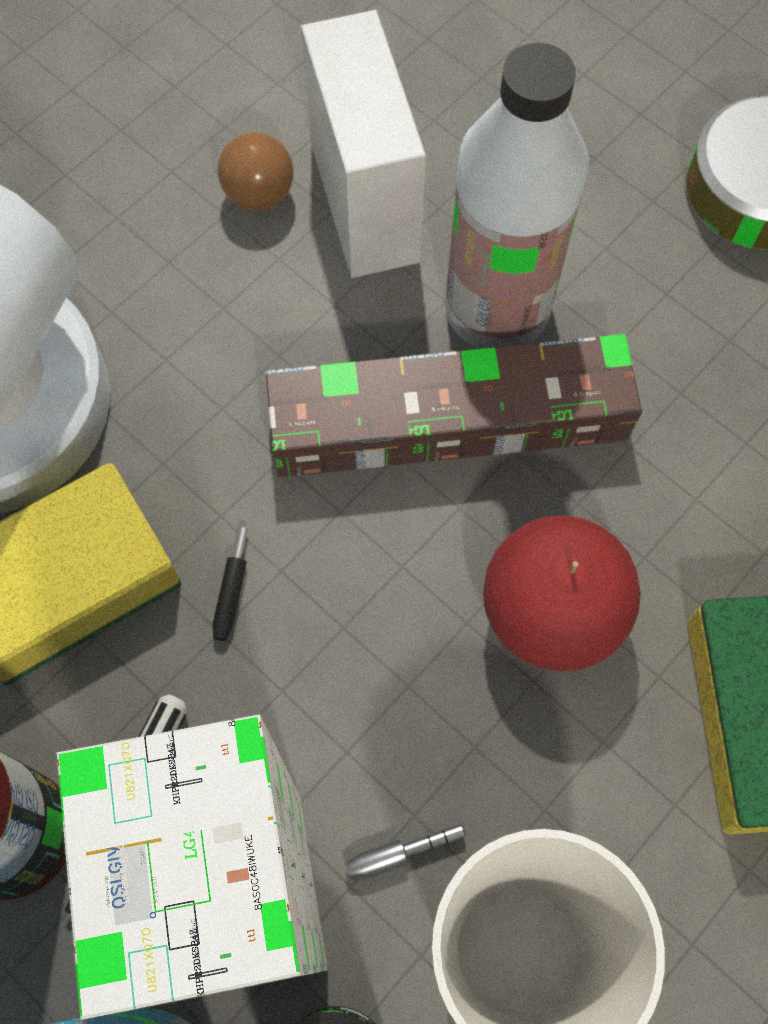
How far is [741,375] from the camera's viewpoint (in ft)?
2.099

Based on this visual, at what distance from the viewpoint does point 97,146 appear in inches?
27.30

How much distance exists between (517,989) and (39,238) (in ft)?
1.317

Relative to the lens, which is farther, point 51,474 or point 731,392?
point 731,392

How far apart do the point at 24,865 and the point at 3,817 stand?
2.21 inches

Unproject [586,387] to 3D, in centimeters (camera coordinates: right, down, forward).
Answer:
(10.3, -6.3, 59.7)

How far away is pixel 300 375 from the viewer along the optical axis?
0.599 m

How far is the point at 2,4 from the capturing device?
732 mm

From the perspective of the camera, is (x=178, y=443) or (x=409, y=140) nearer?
(x=409, y=140)

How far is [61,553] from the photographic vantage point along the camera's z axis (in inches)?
22.28

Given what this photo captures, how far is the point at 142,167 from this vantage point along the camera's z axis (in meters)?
0.688

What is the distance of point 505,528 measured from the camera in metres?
0.608

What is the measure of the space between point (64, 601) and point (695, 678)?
310 millimetres

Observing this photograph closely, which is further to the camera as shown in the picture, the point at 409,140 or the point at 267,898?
the point at 409,140

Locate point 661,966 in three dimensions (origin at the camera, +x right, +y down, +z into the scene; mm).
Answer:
(102, 167, 429)

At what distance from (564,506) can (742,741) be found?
15.0cm

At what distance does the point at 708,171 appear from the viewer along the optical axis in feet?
2.124

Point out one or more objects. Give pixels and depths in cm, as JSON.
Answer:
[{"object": "ball", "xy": [255, 171], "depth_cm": 64.1}, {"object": "box", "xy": [364, 142], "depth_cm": 57.8}]
